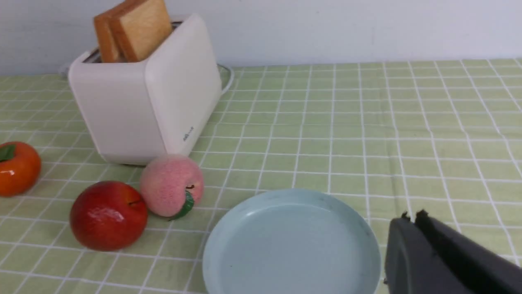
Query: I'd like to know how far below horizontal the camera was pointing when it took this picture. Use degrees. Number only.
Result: 36
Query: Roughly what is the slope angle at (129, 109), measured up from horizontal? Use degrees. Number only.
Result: 87
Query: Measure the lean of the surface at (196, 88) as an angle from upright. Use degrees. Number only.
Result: 1
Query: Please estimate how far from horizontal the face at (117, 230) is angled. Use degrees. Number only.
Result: 74
